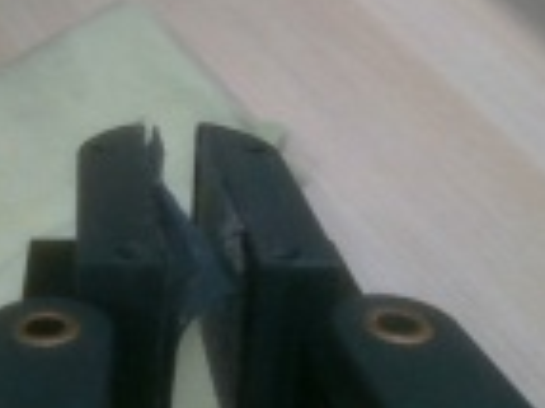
[request] distance camera the cloth seen at 51,154
[reply] about 19.3cm
[request] distance from camera to pixel 314,188?
[reply] about 19.5cm
[request] So how far away from us is pixel 306,139 in this picture?
[reply] about 20.2cm
[request] What's the depth to pixel 85,47?
[reply] about 20.5cm
[request] Roughly how far is pixel 188,97 from the cloth seen at 51,154 in the actual scene?
[reply] about 3.6cm
